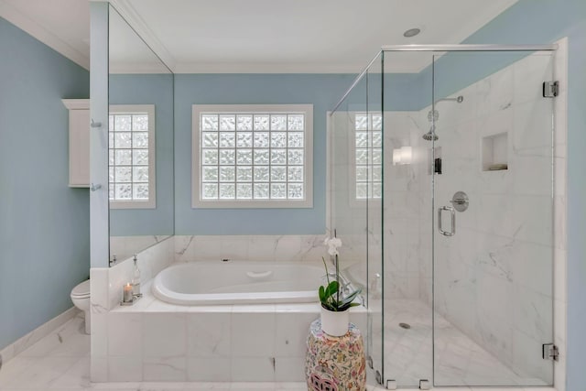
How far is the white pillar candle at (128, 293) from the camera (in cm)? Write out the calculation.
Edge pixels: (127, 282), (127, 303)
Actual size ≈ 14.2 cm
Size in pixels = 303 − 282 = 21 px
Focal length ≈ 280 px
Distance = focal length × actual size / size in pixels = 280 × 14.2 / 21 = 189.3 cm
